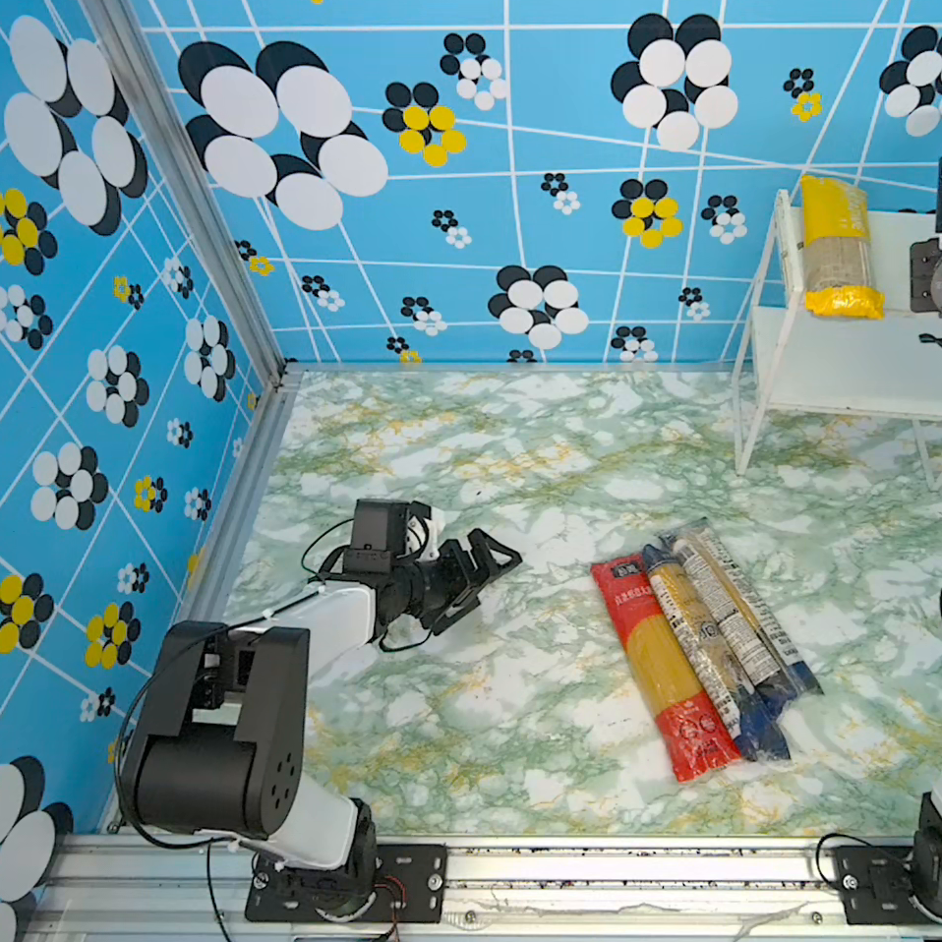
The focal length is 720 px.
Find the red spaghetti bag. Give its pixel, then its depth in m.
(684, 718), 0.825 m
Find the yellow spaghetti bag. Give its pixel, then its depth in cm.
(839, 280), 80.0 cm
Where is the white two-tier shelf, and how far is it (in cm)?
(860, 370), 104.3 cm
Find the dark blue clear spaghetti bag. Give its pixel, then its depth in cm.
(736, 694), 83.2 cm
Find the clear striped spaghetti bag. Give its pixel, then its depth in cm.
(757, 644), 88.6 cm
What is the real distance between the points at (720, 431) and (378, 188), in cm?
62.4
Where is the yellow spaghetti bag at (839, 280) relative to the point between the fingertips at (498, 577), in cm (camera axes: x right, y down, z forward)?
39.0, -35.3, -12.7
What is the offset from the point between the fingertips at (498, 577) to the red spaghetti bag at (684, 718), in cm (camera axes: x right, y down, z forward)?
22.4, 14.0, -10.2
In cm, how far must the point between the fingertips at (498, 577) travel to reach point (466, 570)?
10.2
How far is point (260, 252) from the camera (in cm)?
108.9
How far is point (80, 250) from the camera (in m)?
0.777
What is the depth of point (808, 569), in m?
0.987
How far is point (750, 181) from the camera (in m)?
1.007
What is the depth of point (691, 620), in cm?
88.8
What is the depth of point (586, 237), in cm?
108.6
